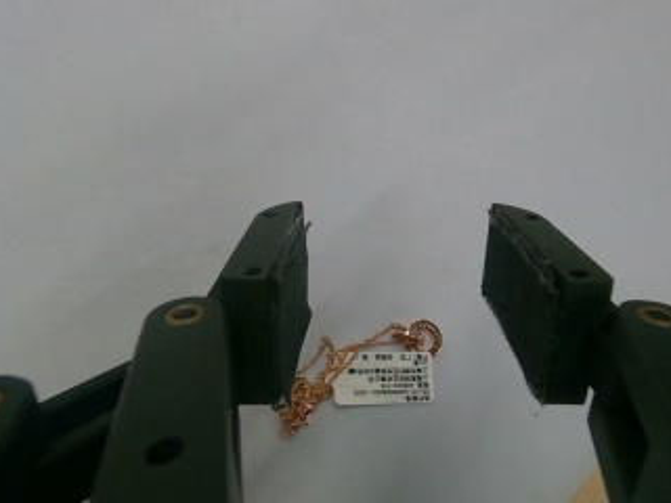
Distance from camera: which is greater, the white paper tag at (384, 382) or the spot at (183, 30)? The spot at (183, 30)
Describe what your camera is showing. Two dark gripper fingers are open over a pale surface, where a thin rose-gold chain lies with a small white printed tag.
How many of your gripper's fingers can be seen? Two fingers
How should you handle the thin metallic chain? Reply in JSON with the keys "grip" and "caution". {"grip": "gentle pinch on a bunched part of the chain", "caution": "lift slowly so the fine links do not snag or break"}
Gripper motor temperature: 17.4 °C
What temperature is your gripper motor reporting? 17.4 °C
Do you think the spot at (160, 279) or the spot at (556, 279) is closer to the camera? The spot at (556, 279)
camera to the spot at (305, 476) distance pls
(in cm) 12.8cm
